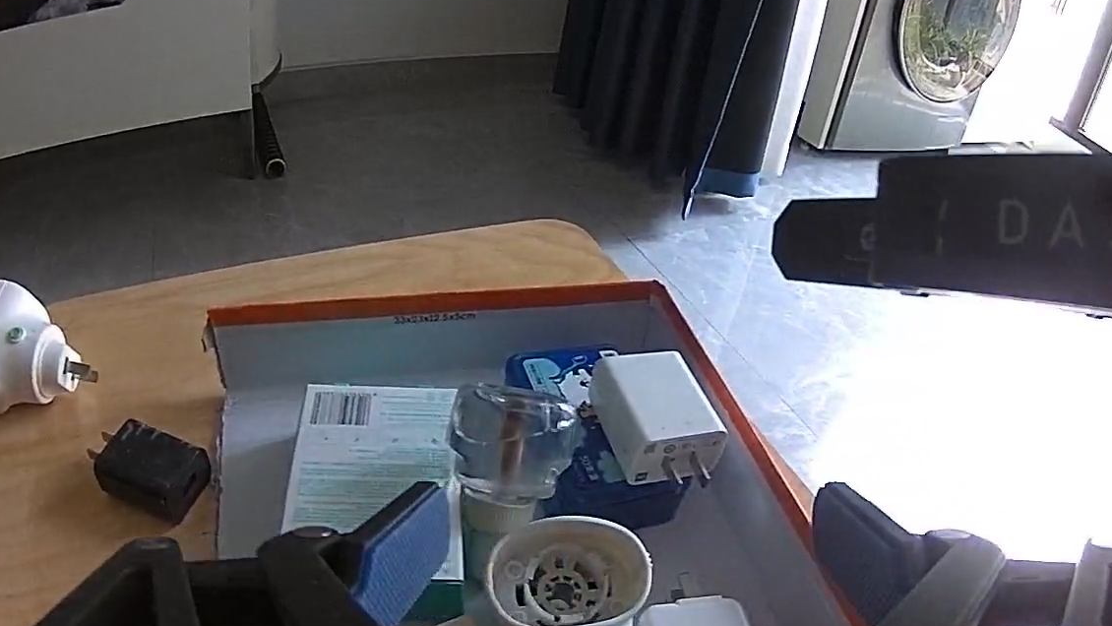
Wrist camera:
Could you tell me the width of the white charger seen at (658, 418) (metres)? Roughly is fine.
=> Around 0.04 metres across.
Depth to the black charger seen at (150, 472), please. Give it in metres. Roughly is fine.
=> Its depth is about 0.25 metres.
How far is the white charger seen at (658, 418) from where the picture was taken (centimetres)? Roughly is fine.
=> 28 centimetres, roughly.
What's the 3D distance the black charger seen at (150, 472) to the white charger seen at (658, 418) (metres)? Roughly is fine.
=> That's roughly 0.21 metres.
